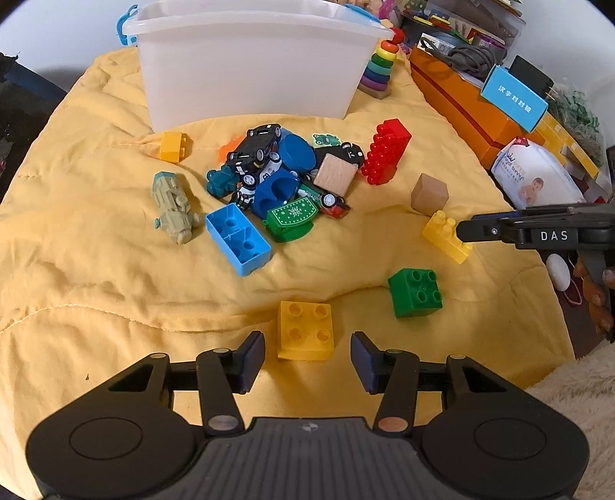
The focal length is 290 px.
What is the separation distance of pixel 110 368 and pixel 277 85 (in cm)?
28.6

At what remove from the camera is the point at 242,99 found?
0.820ft

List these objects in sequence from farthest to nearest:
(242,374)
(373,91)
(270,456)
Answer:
(373,91)
(242,374)
(270,456)

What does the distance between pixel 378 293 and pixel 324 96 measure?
22.7cm

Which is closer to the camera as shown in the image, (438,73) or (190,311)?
(190,311)

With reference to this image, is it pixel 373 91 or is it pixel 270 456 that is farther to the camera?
pixel 373 91

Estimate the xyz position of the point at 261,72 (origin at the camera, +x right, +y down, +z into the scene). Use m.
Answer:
(-0.044, -0.195, 0.226)

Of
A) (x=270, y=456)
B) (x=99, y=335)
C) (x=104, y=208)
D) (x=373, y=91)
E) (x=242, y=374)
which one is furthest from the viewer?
(x=373, y=91)

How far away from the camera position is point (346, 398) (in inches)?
6.50

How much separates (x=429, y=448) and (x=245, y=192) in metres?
0.196

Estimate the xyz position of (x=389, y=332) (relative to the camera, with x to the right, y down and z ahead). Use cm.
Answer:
(5.8, 4.0, 19.2)

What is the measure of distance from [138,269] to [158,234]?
3.2 centimetres

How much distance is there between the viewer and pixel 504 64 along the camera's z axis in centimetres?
39.6

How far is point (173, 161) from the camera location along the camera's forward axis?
0.227 meters

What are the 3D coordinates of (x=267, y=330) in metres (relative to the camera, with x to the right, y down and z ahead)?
(-0.025, 0.035, 0.177)

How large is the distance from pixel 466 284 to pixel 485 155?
0.257 meters

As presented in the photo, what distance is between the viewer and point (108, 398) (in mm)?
60

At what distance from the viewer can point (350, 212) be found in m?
0.239

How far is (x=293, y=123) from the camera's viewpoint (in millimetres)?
279

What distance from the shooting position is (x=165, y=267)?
181 mm

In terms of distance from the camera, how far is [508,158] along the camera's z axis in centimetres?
32.4

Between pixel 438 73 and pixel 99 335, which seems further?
pixel 438 73
